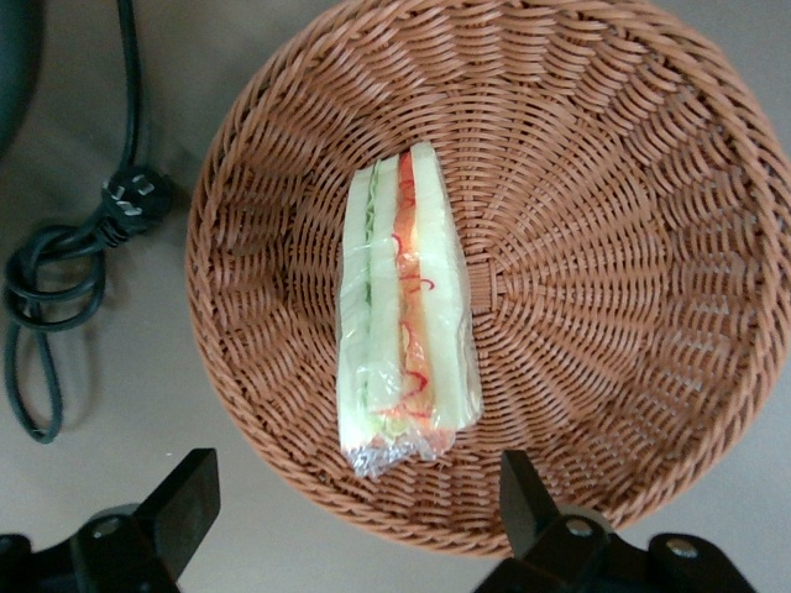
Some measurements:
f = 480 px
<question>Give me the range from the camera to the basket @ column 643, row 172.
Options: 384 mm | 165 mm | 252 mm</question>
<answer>252 mm</answer>
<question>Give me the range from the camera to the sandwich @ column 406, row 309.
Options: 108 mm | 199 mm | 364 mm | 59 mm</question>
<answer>199 mm</answer>
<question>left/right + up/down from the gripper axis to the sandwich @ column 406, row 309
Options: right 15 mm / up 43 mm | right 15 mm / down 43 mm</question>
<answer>right 15 mm / up 43 mm</answer>
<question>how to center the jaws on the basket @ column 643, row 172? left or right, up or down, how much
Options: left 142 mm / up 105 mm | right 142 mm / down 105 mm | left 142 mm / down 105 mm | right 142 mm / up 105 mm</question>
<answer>right 142 mm / up 105 mm</answer>
